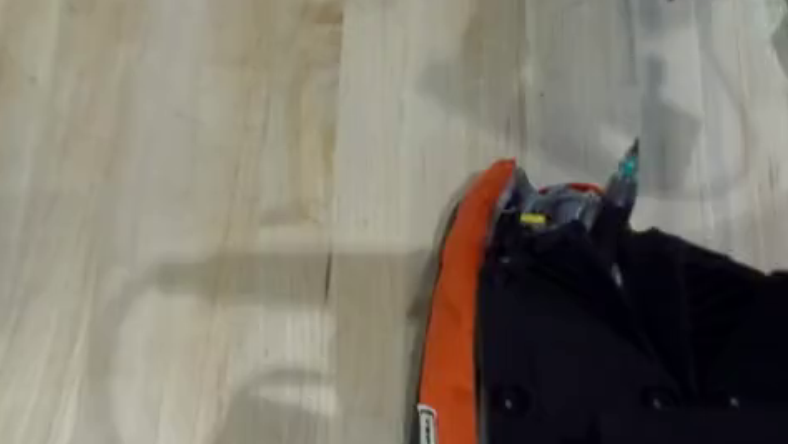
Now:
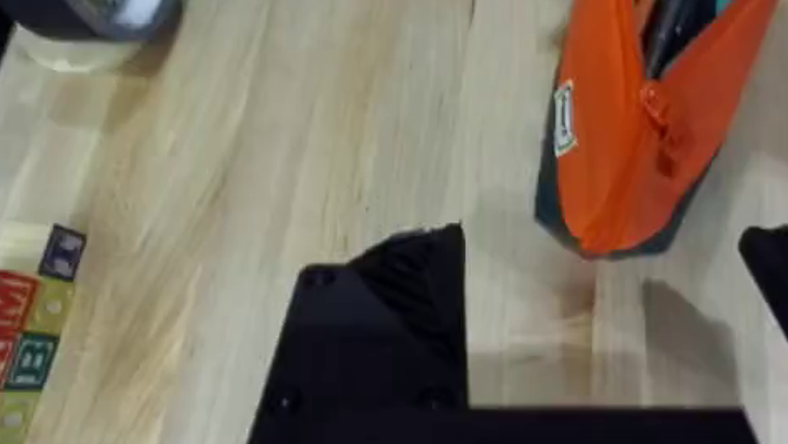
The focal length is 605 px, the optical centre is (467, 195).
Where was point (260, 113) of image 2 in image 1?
[96, 426]
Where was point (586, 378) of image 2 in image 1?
out of view
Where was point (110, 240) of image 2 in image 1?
out of view
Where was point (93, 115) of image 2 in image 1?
out of view
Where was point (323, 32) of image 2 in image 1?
[163, 318]
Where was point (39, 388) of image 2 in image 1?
out of view
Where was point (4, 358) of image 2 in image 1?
out of view
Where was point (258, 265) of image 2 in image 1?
out of view
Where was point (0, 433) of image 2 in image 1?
out of view
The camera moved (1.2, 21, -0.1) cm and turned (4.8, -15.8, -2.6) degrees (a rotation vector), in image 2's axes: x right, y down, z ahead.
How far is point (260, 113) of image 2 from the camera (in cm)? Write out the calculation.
Same point in image 1: (96, 426)
Lens distortion: small
Corrected for the turn = (96, 426) rotated by (-4.8, 15.8, 2.6) degrees = (279, 442)
Parallax in y = 442 - 113 = 329 px
Pixels from centre = 442 - 195 = 247 px
Depth = (focal length * move down - pixels from centre * move ahead) / parallax = (605 * 21 - 247 * (-0.1)) / 329 = (12705 - (-24.7)) / 329 = 12729.7 / 329 = 38.7 cm
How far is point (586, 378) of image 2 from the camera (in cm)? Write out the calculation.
Same point in image 1: out of view, so can't triangulate
Depth by eye ~ 32.2 cm
